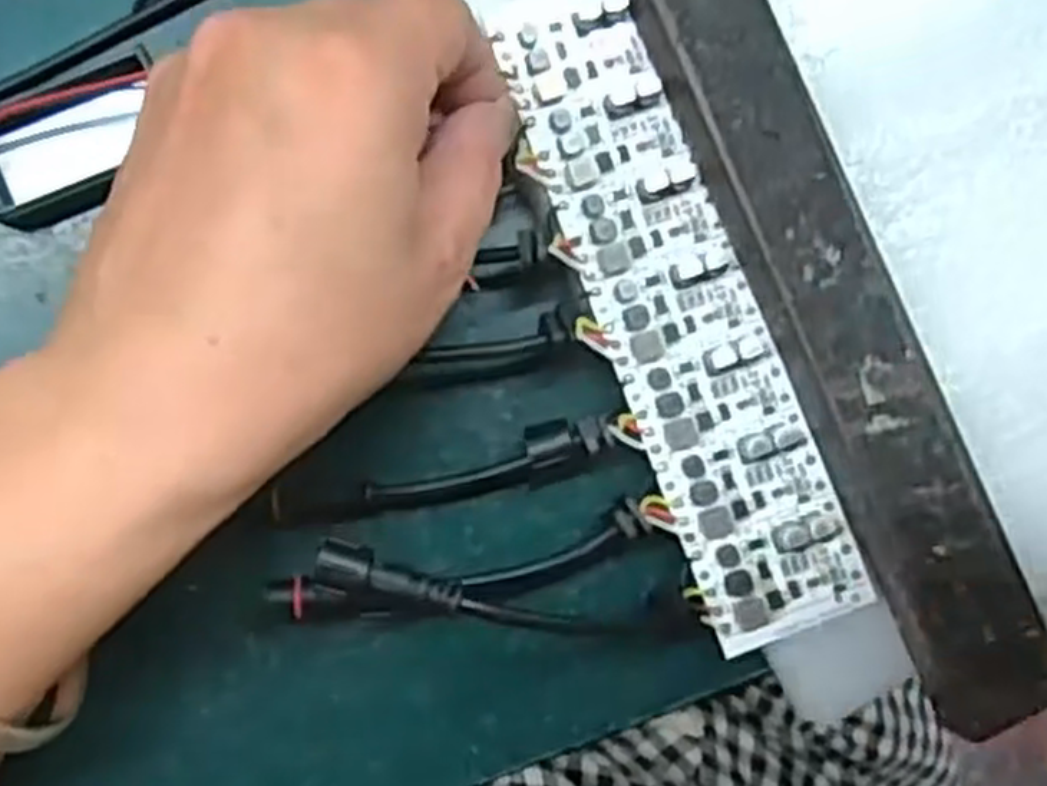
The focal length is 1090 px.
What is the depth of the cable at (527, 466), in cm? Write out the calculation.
Edges: (266, 514), (640, 430)
Real span ~ 9.8 cm
Span in the image = sqrt((640 - 266)**2 + (514 - 430)**2) = 383 px
Distance from the camera = focal length * real span / span in the image = 1090 * 9.8 / 383 = 27.9 cm
